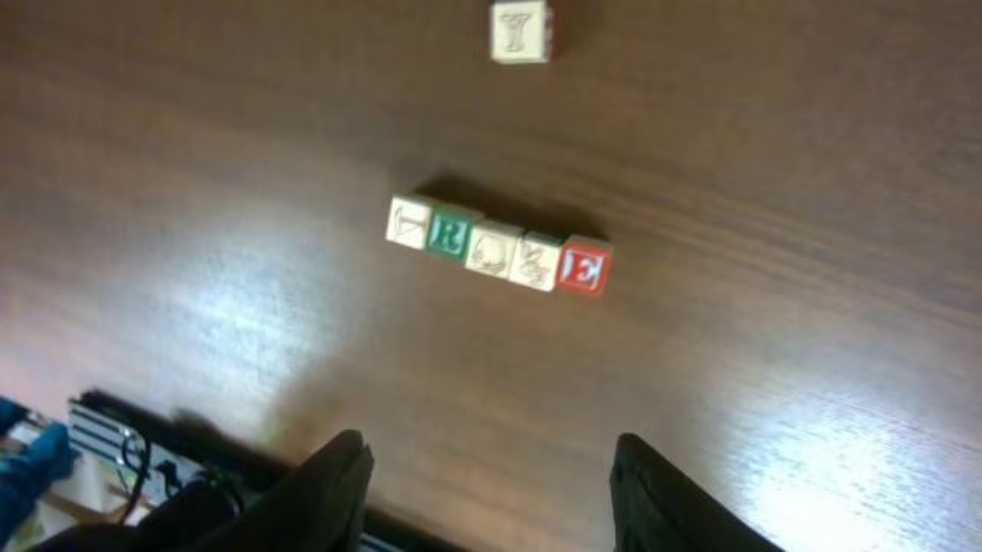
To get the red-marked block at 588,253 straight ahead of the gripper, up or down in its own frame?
down
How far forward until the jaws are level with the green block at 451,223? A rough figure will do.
approx. 24 cm
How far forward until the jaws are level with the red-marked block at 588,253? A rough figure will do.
approx. 22 cm
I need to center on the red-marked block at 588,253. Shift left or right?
right
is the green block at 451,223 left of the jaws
yes
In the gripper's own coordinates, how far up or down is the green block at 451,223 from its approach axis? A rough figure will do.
4 cm down
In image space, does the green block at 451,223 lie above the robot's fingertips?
yes
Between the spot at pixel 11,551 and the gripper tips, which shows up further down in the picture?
the spot at pixel 11,551
